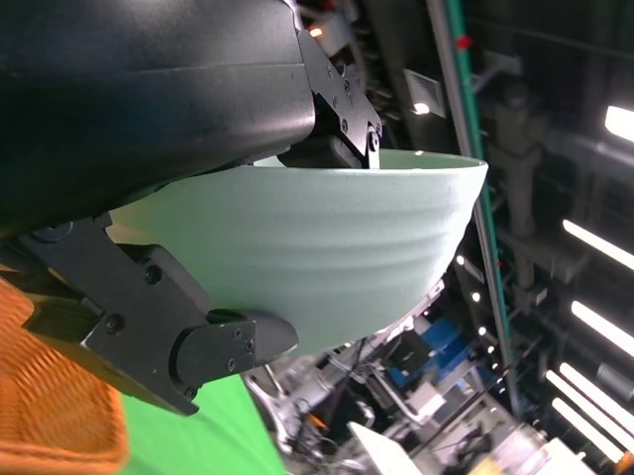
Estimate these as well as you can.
The 3D distance between the surface at (224, 383) and the surface at (329, 408) comes to 220 cm.
The 3D distance between the surface at (615, 17) and the surface at (613, 95) comes to 56 cm.
The 3D distance between the surface at (554, 39) and the surface at (616, 325) comes to 320 cm.
Out of the surface at (616, 325) and the surface at (615, 17), the one further from the camera is the surface at (616, 325).
Relative to the camera, the surface at (329, 408) sits at a depth of 277 cm.
